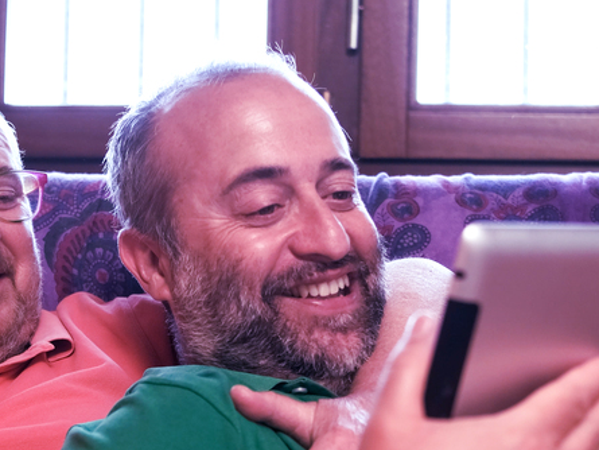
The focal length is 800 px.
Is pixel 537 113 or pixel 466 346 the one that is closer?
pixel 466 346

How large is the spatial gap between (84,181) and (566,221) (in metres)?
1.00

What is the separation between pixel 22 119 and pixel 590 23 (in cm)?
161

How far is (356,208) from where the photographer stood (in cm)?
132

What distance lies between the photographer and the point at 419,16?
2188mm

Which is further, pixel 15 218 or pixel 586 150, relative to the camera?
pixel 586 150

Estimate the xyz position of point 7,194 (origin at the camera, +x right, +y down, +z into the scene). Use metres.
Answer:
(-0.53, -0.06, 1.42)

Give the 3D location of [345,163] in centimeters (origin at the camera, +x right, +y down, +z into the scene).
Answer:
(7, -10, 129)

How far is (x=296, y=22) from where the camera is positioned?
2156 mm

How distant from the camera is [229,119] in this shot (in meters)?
1.25

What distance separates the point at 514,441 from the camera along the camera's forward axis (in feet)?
1.91

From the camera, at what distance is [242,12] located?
2253 millimetres

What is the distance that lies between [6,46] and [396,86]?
109cm

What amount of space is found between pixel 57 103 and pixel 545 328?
6.15 feet

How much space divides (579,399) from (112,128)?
1706 mm

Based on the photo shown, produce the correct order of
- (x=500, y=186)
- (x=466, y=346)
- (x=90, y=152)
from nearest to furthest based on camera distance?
(x=466, y=346), (x=500, y=186), (x=90, y=152)

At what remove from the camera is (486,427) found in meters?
0.59

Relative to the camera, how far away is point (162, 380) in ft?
3.04

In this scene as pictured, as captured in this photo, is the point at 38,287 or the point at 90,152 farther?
the point at 90,152

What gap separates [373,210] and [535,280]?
103 centimetres

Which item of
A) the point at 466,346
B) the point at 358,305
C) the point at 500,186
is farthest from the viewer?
the point at 500,186

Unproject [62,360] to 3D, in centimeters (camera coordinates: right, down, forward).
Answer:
(-42, 24, 138)

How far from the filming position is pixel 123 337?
1.46 metres
